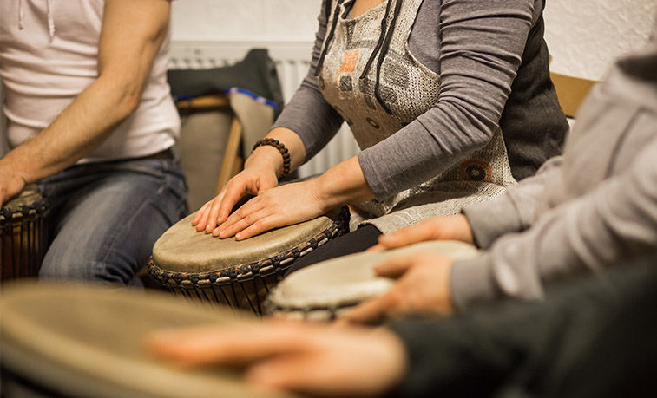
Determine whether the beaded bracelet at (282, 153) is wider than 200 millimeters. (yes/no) no
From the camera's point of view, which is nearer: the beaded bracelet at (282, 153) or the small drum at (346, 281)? the small drum
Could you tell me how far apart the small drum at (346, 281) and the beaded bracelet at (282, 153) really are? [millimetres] ~442 millimeters
